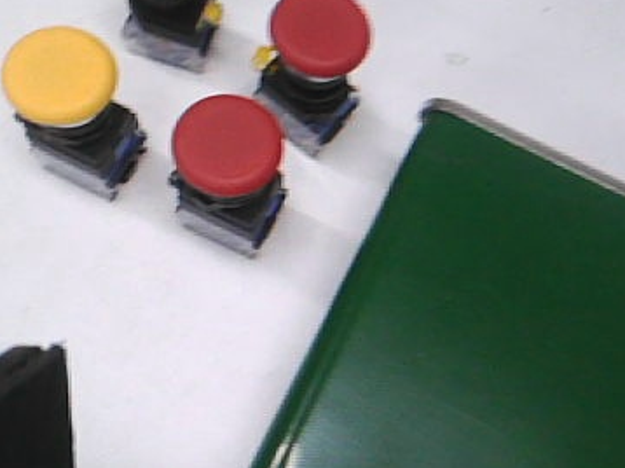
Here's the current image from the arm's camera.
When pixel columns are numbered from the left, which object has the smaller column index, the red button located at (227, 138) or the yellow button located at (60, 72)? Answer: The yellow button.
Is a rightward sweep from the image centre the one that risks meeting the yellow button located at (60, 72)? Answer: No.
